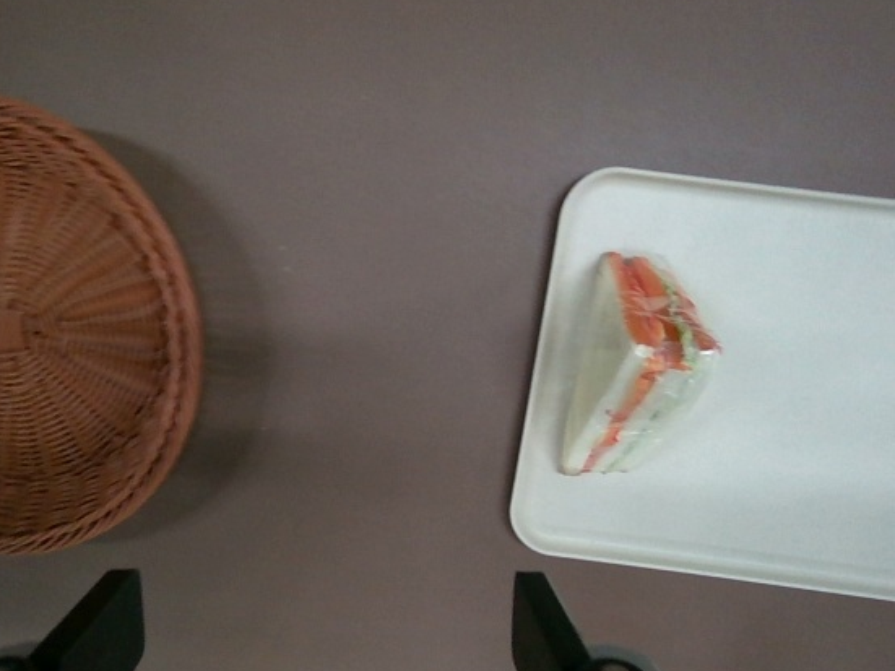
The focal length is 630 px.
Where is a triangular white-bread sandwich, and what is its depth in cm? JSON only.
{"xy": [652, 353], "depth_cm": 32.2}
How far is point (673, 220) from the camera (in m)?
0.404
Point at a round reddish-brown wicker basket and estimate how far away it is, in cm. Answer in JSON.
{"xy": [30, 327], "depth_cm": 43.0}
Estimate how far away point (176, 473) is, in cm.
46.1
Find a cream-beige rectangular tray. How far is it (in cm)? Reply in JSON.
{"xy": [770, 489], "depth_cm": 43.6}
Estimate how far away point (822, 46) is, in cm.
38.1
